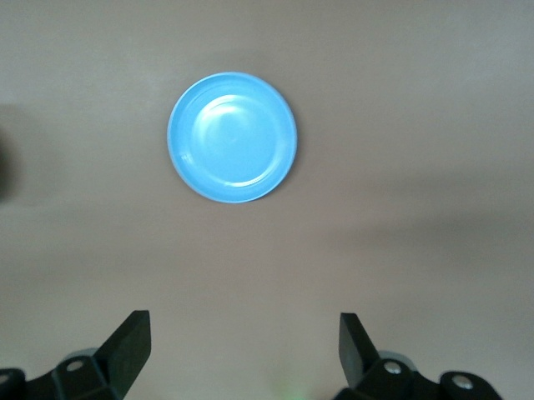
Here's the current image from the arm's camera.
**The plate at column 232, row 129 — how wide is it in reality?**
roughly 7.9 inches

